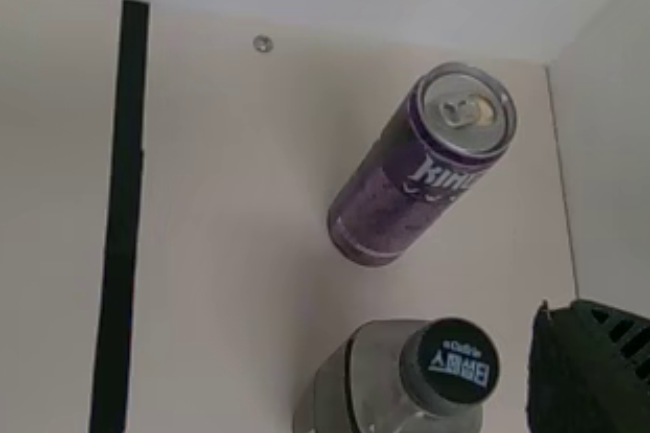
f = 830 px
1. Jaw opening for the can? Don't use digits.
Fifty-four millimetres.
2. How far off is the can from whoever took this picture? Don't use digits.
Four hundred nineteen millimetres.
